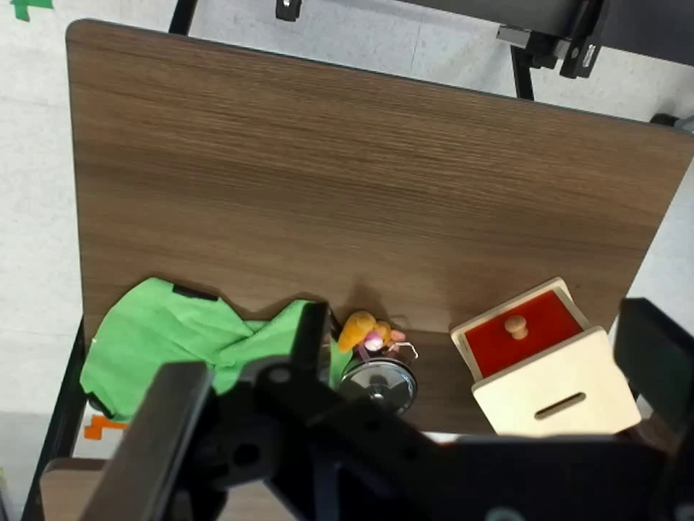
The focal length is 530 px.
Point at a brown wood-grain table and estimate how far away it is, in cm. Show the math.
Position in the image: (386, 181)
Endpoints: (75, 179), (686, 170)
Span in the image = √((686 − 75)² + (179 − 170)²) = 611 px
Actual span ≈ 63.6 cm
Depth = focal length × actual span / span in the image = 530 × 63.6 / 611 = 55.2 cm
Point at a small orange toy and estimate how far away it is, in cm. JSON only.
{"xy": [357, 331], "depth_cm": 62.3}
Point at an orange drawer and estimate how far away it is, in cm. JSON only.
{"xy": [537, 339], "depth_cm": 58.2}
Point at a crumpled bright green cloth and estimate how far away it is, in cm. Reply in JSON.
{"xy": [162, 333], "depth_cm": 63.9}
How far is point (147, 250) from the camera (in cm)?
57.7
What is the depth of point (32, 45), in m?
1.081
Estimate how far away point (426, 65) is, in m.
1.161
